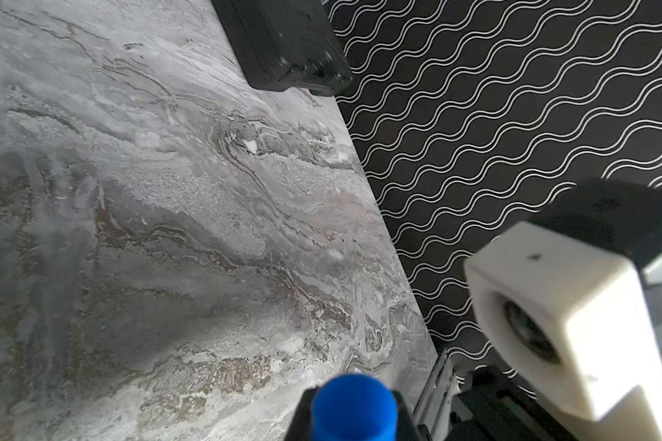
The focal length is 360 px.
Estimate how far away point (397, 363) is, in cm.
53.4
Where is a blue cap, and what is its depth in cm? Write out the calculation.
Location: (355, 404)
Opposite edges: (312, 430), (395, 430)
Apparent size = 395 - 312 = 83 px
Actual size ≈ 1.5 cm
Distance from the camera = focal length * actual size / apparent size = 360 * 1.5 / 83 = 6.5 cm
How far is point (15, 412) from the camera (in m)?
0.187
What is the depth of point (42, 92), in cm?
25.2
